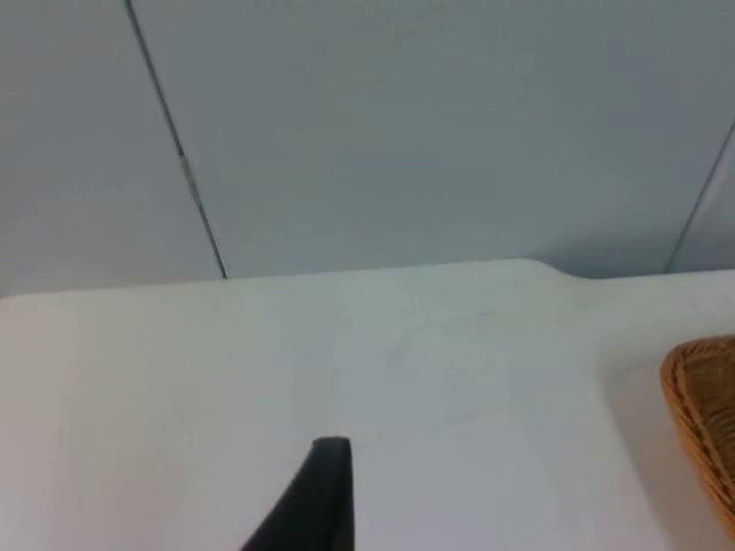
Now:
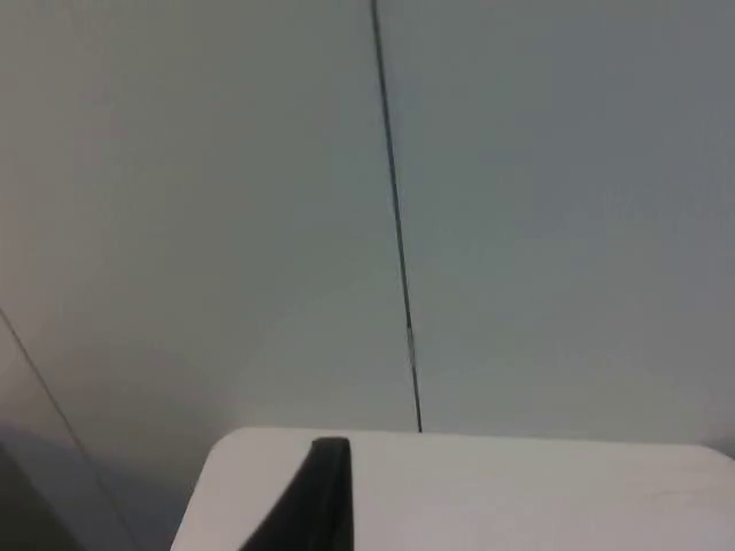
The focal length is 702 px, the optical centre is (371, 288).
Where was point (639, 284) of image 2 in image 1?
[459, 63]
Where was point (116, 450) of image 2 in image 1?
out of view
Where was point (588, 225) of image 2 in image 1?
out of view
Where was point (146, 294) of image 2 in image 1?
out of view
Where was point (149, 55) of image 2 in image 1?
out of view
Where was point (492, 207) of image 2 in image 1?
out of view
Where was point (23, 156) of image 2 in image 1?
out of view
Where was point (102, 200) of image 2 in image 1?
out of view
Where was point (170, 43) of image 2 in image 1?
out of view
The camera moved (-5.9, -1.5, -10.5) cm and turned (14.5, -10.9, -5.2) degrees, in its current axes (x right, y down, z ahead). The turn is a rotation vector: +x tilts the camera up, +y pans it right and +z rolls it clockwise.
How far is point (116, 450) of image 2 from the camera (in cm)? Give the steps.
In image 1: out of view, so can't triangulate
Depth ≈ 77.4 cm
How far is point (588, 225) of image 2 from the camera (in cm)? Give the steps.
In image 1: out of view, so can't triangulate
Depth ≈ 51.7 cm
